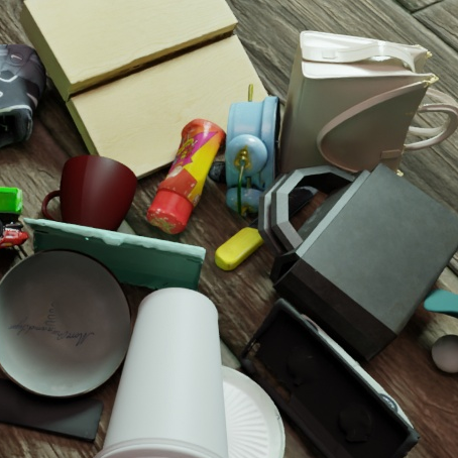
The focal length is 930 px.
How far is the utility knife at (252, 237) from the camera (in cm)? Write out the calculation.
Opposite edges: (217, 266), (311, 187)
Actual span parallel to the image plane: about 14.4 cm
Span in pixels = sqrt((311 - 217)^2 + (266 - 187)^2) = 123 px
Depth = focal length * actual span / span in pixels = 930 * 14.4 / 123 = 108.9 cm
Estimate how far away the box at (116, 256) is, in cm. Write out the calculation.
Opposite edges: (24, 223), (205, 258)
Actual span parallel to the image plane: about 19.5 cm
Span in pixels = sqrt((205 - 24)^2 + (258 - 223)^2) = 184 px
Depth = focal length * actual span / span in pixels = 930 * 19.5 / 184 = 98.6 cm
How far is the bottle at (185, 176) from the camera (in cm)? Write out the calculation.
Opposite edges: (209, 121), (162, 231)
Actual span parallel to the image plane: about 13.8 cm
Span in pixels = sqrt((209 - 162)^2 + (231 - 121)^2) = 120 px
Depth = focal length * actual span / span in pixels = 930 * 13.8 / 120 = 107.0 cm
